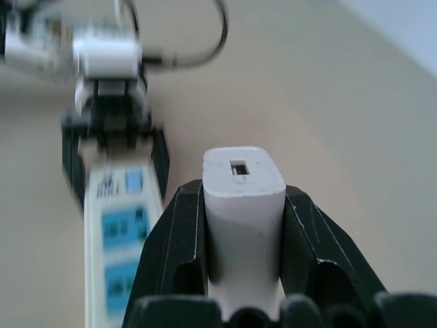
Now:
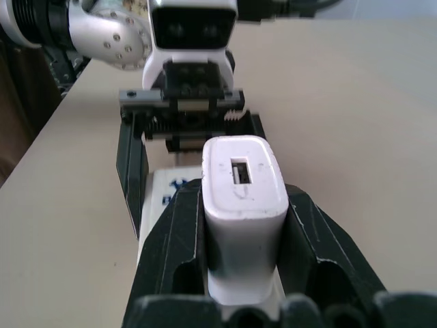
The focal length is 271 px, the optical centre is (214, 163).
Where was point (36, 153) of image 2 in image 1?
out of view
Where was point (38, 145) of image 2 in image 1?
out of view
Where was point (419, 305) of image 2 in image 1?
on the gripper
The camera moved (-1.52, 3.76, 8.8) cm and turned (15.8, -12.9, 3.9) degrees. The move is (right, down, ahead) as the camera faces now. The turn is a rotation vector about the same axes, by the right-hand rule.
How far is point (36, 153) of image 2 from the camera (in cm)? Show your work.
Same point in image 1: out of view, so can't triangulate
Depth by eye: about 23.5 cm
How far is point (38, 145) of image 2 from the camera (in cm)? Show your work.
Same point in image 1: out of view, so can't triangulate
Depth by eye: about 24.6 cm
